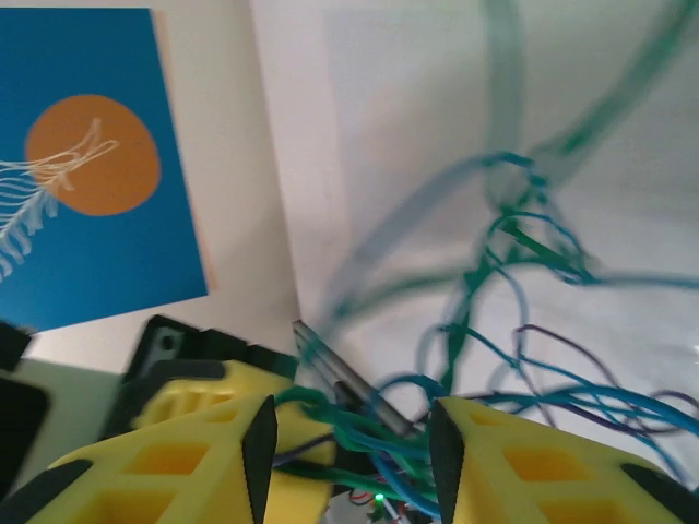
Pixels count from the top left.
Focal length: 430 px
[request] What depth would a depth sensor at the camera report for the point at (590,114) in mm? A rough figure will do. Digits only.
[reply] 158
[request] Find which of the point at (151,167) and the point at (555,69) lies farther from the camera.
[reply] point at (151,167)
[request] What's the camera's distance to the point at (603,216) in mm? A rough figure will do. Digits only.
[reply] 162
